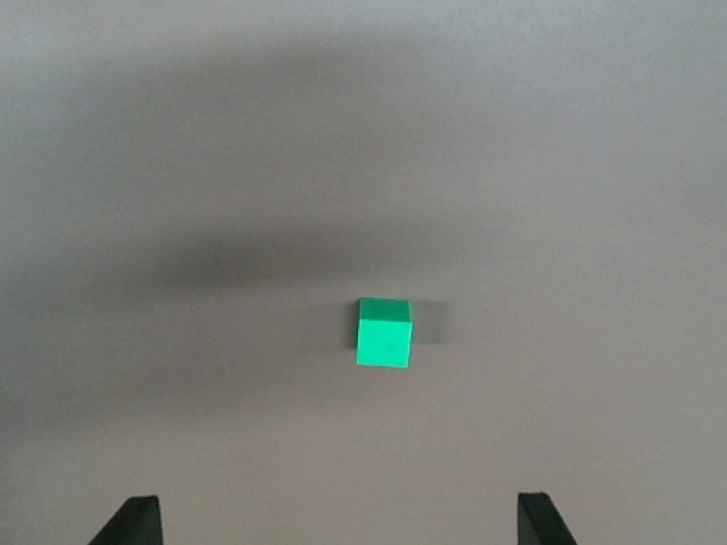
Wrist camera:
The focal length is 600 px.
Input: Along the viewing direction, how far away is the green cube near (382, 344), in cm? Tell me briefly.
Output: Looking through the camera, the green cube near (382, 344) is about 41.2 centimetres away.
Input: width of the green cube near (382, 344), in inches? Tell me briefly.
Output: Width-wise, the green cube near (382, 344) comes in at 1.4 inches.
